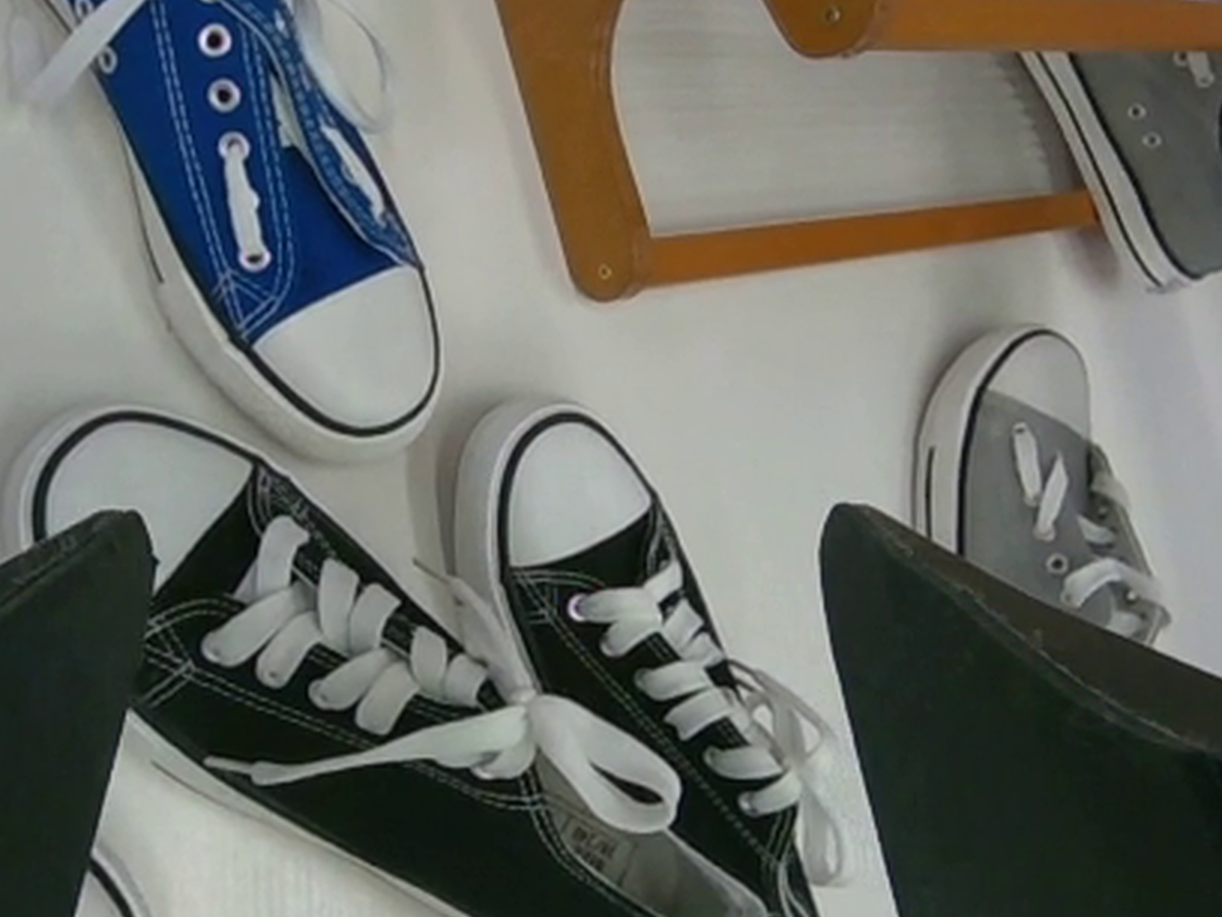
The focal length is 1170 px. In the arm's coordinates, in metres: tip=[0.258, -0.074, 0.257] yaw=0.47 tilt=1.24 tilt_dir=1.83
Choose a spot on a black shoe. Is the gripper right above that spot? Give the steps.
Black shoe: pixel (301, 693)
Where the gripper would land: (71, 668)
Error right in the image ~ 0.052 m
Error up in the image ~ -0.008 m
Image right, in the arm's axes = (cos(yaw), sin(yaw)) = (cos(0.47), sin(0.47)) = (0.892, 0.453)
Image up, in the arm's axes = (-sin(yaw), cos(yaw)) = (-0.453, 0.892)
Move = error right * image right + error up * image up = 0.052 * (0.892, 0.453) + (-0.008) * (-0.453, 0.892) = (0.050, 0.016) m
Target = tip + move = (0.258, -0.074) + (0.050, 0.016) = (0.308, -0.058) m
Length of the move = sqrt(0.050**2 + 0.016**2) = 0.052 m
Lined up (within 0.02 m)? 0.052 >= 0.02, so no
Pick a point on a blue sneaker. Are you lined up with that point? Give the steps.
Blue sneaker: pixel (295, 295)
Where the gripper would land: (71, 668)
Error right in the image ~ 0.047 m
Error up in the image ~ 0.114 m
Image right, in the arm's axes = (cos(yaw), sin(yaw)) = (cos(0.47), sin(0.47)) = (0.892, 0.453)
Image up, in the arm's axes = (-sin(yaw), cos(yaw)) = (-0.453, 0.892)
Move = error right * image right + error up * image up = 0.047 * (0.892, 0.453) + 0.114 * (-0.453, 0.892) = (-0.010, 0.123) m
Target = tip + move = (0.258, -0.074) + (-0.010, 0.123) = (0.248, 0.049) m
Length of the move = sqrt((-0.010)**2 + 0.123**2) = 0.123 m
Lined up (within 0.02 m)? 0.123 >= 0.02, so no
